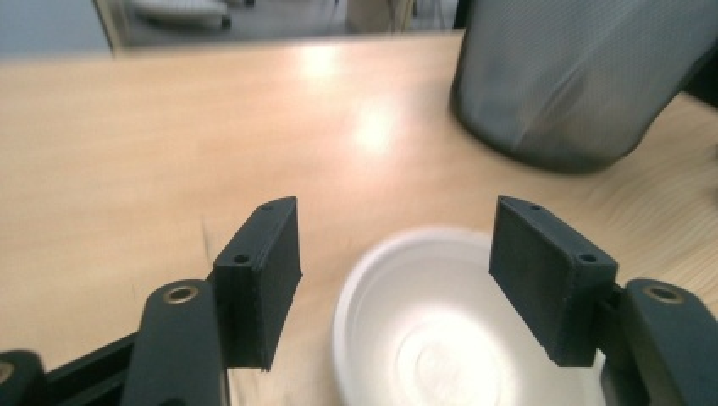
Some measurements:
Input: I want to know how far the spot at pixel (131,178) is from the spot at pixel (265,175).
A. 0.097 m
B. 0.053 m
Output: A
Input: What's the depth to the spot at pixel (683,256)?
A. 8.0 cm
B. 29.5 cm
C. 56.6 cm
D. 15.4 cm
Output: B
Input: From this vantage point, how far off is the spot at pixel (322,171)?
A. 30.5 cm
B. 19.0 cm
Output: A
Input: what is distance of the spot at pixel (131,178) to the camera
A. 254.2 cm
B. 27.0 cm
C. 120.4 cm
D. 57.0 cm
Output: B
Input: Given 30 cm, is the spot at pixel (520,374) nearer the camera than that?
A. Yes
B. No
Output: A
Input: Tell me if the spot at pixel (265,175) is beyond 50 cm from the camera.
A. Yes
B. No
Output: B
